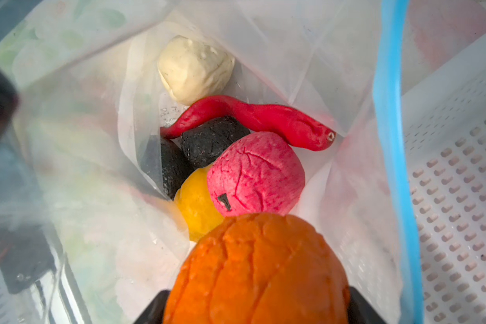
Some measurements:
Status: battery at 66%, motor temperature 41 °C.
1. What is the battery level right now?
The battery is at 66%.
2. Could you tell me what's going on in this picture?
A gripper holds a wrinkled orange ball over an open clear bag containing cream, pink, yellow and black lumps and a long red piece.
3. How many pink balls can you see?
There is one pink ball.
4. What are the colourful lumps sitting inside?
A clear plastic bag.
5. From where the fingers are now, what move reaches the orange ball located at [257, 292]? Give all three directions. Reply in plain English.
To get to the orange ball located at [257, 292]: 0.002 m to the right, 0.025 m up and 0.015 m back.
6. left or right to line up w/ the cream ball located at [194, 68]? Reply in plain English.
The cream ball located at [194, 68]? left.
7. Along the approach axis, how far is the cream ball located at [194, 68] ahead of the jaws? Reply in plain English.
About 0.212 m.
